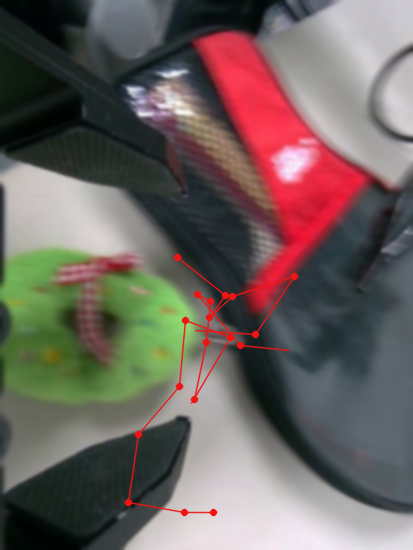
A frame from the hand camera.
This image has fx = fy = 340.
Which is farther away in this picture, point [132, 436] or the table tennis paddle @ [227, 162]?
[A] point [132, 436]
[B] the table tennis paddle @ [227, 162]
[B]
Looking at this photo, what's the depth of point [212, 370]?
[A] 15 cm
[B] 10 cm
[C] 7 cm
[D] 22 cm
[A]
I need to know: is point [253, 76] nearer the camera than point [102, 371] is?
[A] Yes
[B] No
[B]
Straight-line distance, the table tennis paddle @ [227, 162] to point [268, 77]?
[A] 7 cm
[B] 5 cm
[A]
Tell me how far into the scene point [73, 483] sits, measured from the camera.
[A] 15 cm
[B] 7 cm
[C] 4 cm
[B]
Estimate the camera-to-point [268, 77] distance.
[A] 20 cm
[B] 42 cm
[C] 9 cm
[A]
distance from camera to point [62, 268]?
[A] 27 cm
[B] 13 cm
[B]
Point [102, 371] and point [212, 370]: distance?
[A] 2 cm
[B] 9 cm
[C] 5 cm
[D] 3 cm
[C]
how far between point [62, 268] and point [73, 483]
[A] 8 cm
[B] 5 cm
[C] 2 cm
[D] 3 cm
[A]
